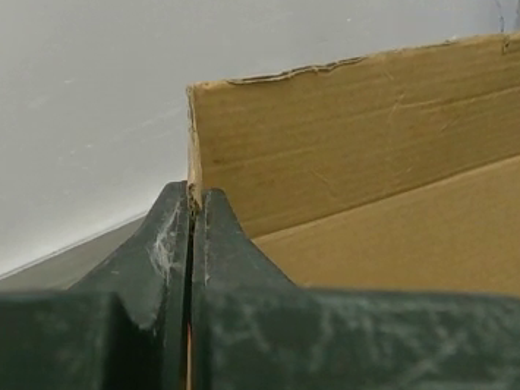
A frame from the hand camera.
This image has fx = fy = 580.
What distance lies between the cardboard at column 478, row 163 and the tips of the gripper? 0.123 m
